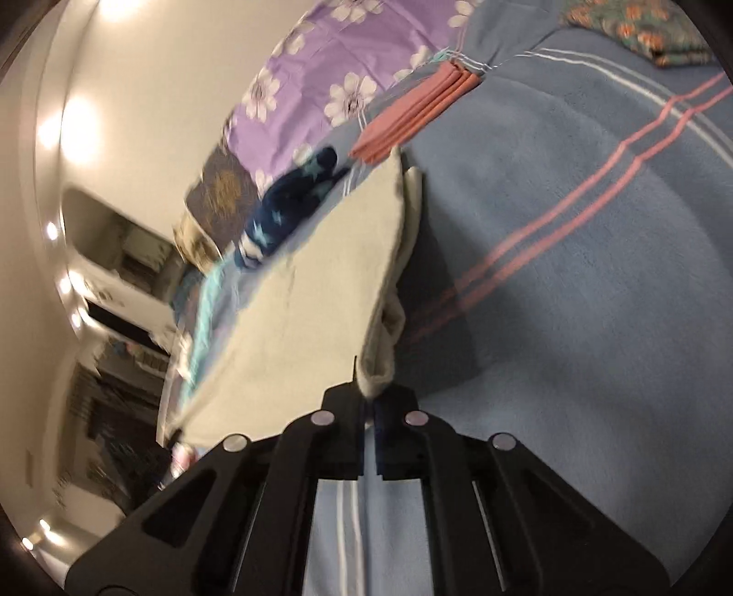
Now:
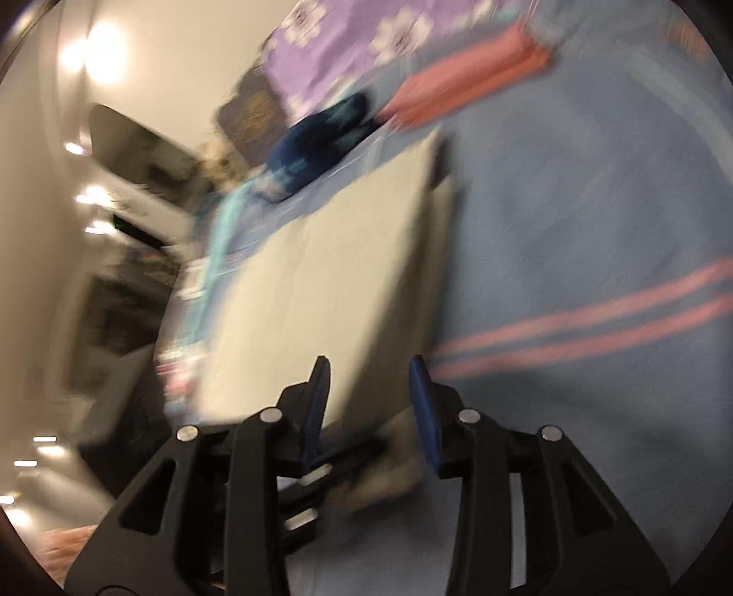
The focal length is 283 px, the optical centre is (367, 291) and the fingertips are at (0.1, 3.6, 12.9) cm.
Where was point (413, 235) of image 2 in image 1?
[396, 220]
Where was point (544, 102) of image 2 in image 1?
[477, 104]
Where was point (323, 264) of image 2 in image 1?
[319, 281]
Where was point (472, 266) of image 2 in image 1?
[447, 226]
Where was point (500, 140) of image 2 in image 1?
[449, 140]
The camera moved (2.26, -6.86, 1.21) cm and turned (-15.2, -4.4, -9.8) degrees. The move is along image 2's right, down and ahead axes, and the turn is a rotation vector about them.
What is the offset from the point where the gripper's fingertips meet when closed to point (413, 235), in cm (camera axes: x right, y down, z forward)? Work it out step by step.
Match in image 1: (396, 220)
Lens distortion: small
Without the rotation = (396, 220) rotated by (15.2, 4.4, 9.8) degrees = (443, 140)
Disparity in y = 140 - 235 = -95 px
Pixels from centre = 140 - 291 = -151 px
Depth = (focal length * move down - pixels from centre * move ahead) / disparity = (283 * (-6.86) - (-151) * 1.21) / (-95) = (-1941.38 - (-182.71)) / (-95) = -1758.67 / (-95) = 18.5 cm
Right of the camera = (x - centre x) * depth / focal length = (413 - 367) * 18.5 / 283 = 3.0 cm
Down from the camera = (y - centre y) * depth / focal length = (235 - 291) * 18.5 / 283 = -3.7 cm
Offset = (right, down, depth) - fingertips = (3.0, -3.7, 18.5) - (0.1, 3.6, 12.9) = (2.9, -7.3, 5.6) cm
If I closed now, would that point be between the fingertips? no
